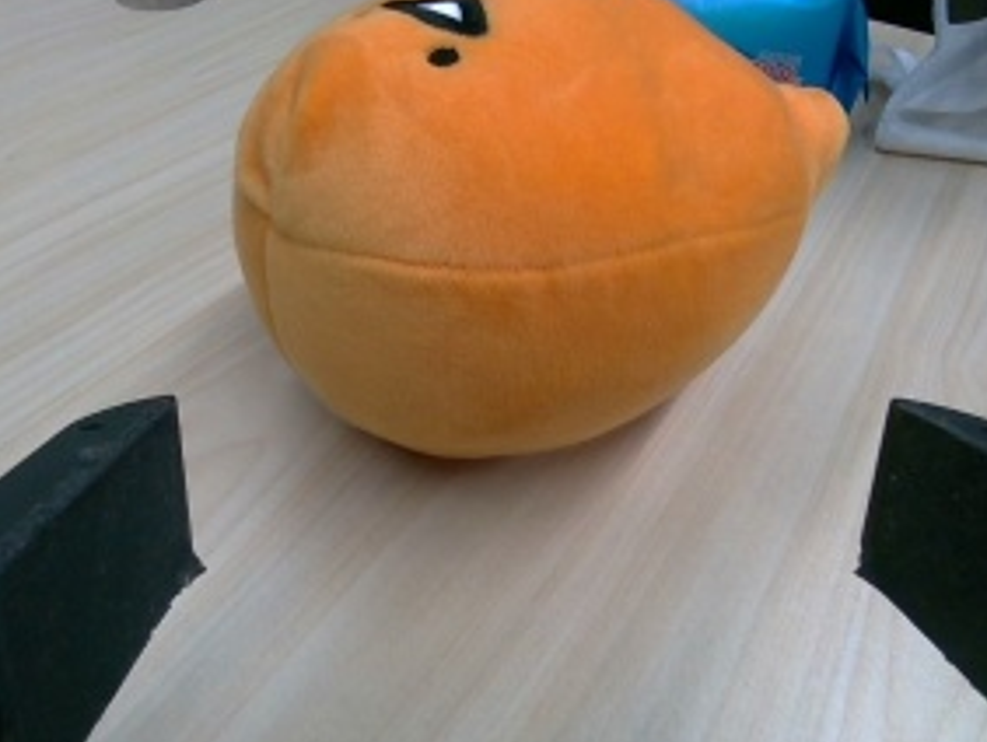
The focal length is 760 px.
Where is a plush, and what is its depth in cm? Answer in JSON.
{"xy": [523, 222], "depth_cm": 13.7}
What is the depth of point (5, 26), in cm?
39.5
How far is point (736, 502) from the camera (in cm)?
20.1
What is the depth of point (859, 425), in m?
0.223
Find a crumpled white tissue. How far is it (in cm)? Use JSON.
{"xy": [957, 92], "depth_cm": 33.0}
